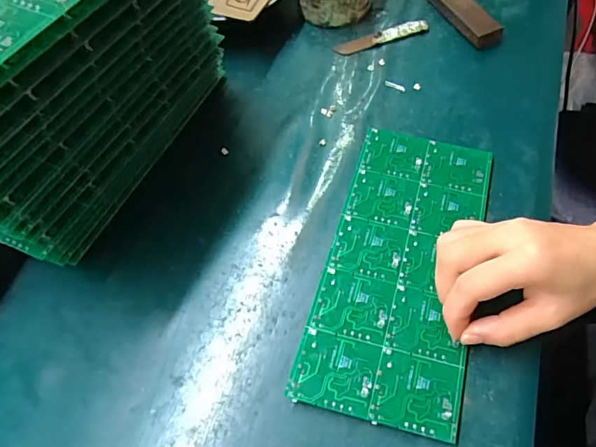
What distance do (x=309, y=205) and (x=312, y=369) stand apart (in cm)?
13.5

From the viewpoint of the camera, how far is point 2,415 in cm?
32.4

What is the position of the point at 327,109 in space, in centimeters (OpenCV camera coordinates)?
(3.0, -10.7, 42.4)

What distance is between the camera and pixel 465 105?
0.41 meters

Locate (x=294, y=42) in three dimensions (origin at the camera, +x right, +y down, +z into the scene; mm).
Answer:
(-1, -195, 488)

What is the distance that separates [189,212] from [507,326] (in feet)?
0.85

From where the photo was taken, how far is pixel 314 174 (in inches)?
15.30

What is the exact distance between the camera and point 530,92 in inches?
16.10

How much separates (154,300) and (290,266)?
0.330 ft

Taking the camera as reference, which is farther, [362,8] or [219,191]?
[362,8]

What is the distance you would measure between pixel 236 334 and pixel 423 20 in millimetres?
374

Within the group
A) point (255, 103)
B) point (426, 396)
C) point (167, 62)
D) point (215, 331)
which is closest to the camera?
point (426, 396)

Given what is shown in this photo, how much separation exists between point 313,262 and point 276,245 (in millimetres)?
34

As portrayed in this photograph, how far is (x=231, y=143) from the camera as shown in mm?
420

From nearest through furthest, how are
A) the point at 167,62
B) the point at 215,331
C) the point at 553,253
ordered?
the point at 553,253 → the point at 215,331 → the point at 167,62

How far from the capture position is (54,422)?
31.6cm

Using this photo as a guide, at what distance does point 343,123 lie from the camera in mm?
414

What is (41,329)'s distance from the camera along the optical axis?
353mm

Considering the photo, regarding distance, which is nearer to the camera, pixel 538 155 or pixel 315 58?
pixel 538 155

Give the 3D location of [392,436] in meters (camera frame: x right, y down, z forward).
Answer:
(0.059, 0.129, 0.273)

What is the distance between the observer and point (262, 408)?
297mm

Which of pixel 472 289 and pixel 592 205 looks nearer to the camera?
pixel 472 289

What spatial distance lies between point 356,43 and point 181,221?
25.6 cm
